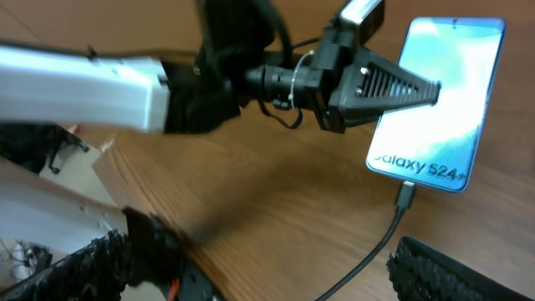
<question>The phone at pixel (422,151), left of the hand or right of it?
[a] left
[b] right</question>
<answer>[b] right</answer>
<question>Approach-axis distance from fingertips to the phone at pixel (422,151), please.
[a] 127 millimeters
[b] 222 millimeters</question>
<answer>[a] 127 millimeters</answer>
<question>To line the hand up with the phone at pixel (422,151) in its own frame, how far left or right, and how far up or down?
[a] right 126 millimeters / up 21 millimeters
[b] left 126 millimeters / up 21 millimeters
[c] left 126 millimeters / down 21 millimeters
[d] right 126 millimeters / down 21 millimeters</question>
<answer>[d] right 126 millimeters / down 21 millimeters</answer>
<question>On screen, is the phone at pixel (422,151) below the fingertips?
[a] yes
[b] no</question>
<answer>[b] no</answer>
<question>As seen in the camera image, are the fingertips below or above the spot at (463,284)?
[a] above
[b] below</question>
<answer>[a] above</answer>
